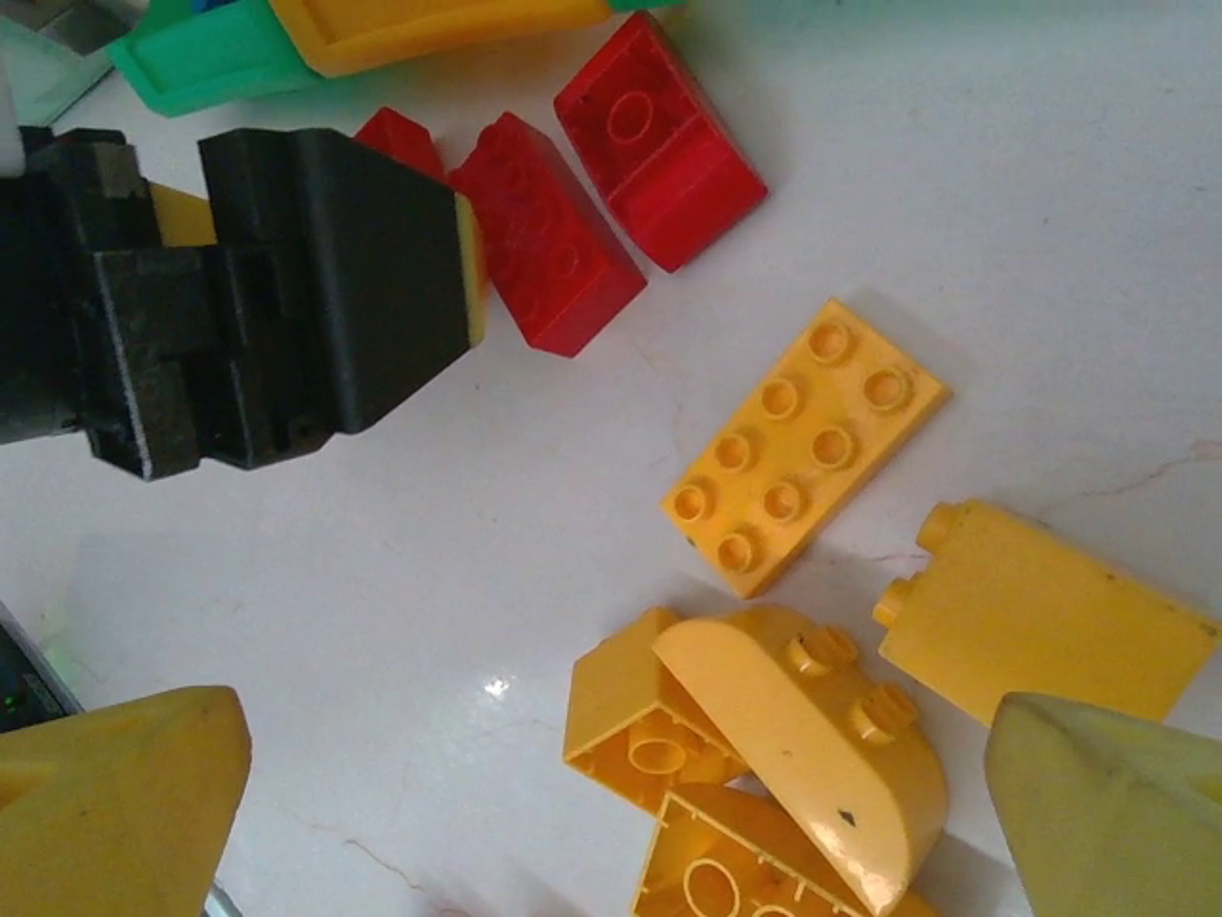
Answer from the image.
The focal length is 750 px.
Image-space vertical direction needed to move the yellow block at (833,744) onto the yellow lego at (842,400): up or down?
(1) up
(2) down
1
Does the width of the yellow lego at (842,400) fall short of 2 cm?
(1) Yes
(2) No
2
